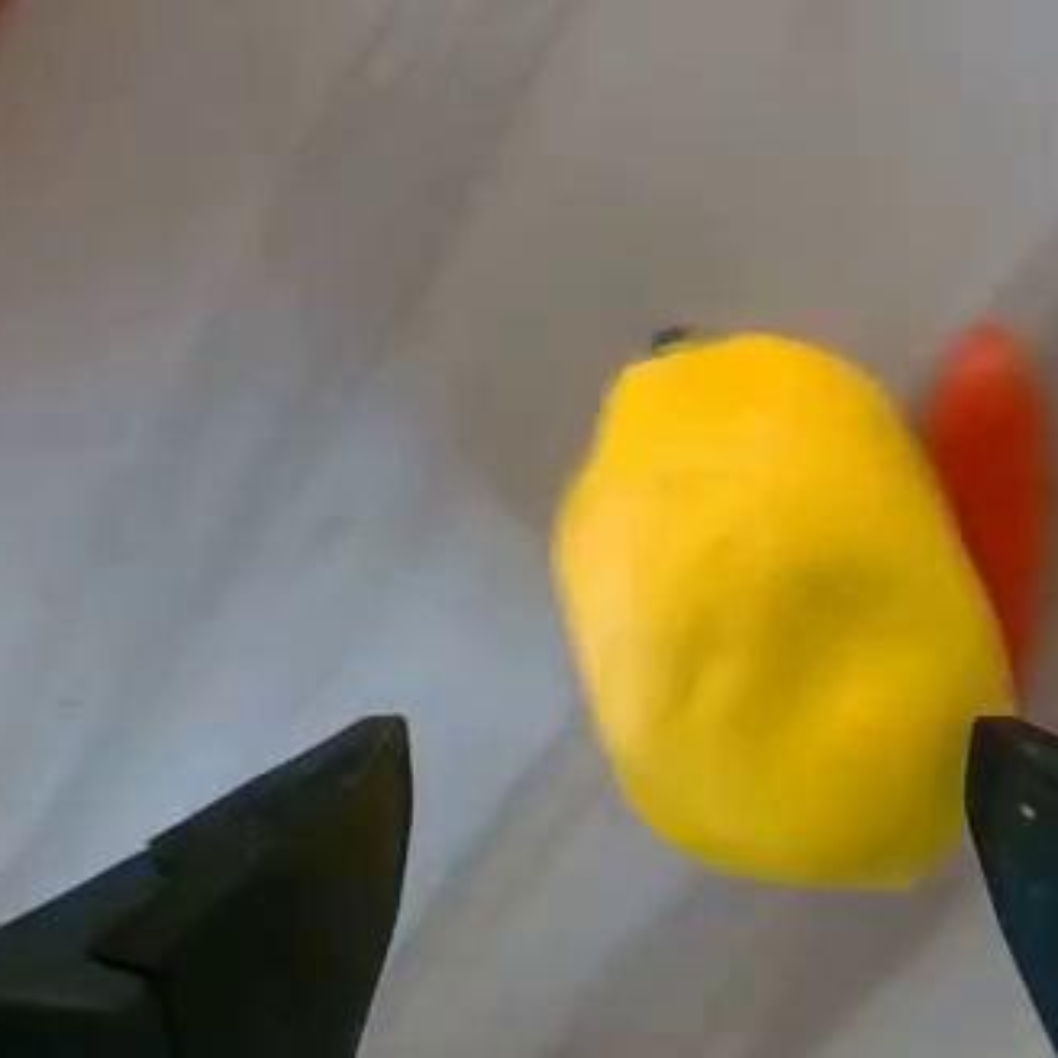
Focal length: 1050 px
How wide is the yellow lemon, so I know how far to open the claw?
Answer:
Around 4.3 centimetres across.
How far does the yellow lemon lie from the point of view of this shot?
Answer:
Somewhere near 10.6 centimetres.
